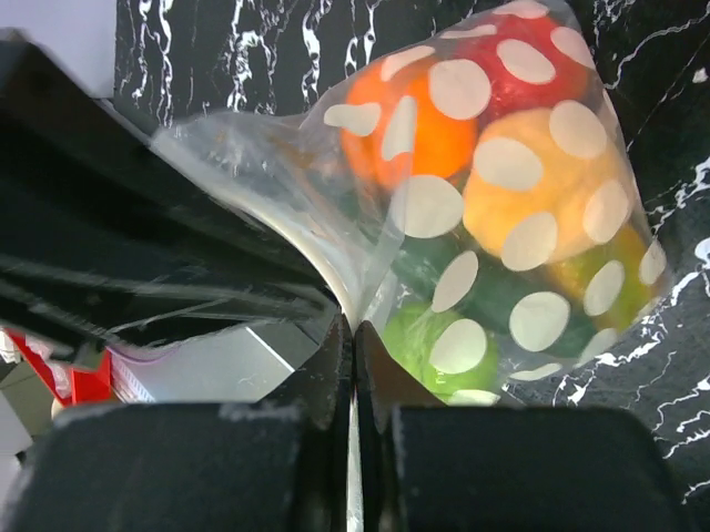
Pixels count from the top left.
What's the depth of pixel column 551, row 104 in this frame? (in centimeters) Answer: About 20.3 centimeters.
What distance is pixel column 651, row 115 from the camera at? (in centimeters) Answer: About 26.0 centimeters.
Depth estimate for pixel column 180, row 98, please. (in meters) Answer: About 0.515 meters.
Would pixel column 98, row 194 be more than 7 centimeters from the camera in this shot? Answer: Yes.
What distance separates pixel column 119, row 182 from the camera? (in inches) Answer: About 5.4 inches.
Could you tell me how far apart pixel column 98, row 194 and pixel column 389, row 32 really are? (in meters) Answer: About 0.286 meters.
